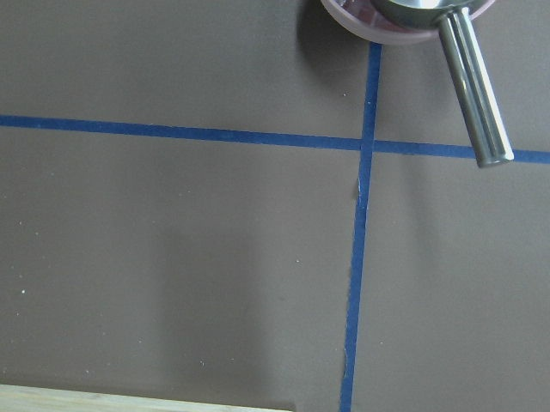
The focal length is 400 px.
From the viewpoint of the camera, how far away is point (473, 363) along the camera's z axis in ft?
1.124

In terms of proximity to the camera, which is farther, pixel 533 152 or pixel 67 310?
pixel 67 310

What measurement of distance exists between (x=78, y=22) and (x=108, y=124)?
93 millimetres

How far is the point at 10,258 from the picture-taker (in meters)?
0.359

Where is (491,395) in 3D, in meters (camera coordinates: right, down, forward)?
(0.186, 0.165, 0.343)

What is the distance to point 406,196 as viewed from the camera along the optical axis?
1.118ft

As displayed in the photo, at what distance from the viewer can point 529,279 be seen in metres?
0.338

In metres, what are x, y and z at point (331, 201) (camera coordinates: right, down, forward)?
(0.048, -0.003, 0.344)

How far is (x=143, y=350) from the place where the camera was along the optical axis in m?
0.355

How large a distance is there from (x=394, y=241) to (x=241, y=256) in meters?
0.133

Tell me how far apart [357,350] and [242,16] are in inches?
12.08

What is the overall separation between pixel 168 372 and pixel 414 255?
24.0cm

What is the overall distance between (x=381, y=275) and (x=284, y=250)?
3.42 inches

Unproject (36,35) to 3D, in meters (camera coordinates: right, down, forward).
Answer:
(-0.212, -0.150, 0.351)

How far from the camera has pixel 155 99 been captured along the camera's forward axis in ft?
1.142

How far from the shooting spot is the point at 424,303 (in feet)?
1.125

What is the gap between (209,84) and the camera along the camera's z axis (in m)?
0.346

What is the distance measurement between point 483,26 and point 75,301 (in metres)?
0.428

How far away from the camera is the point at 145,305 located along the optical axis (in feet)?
1.163
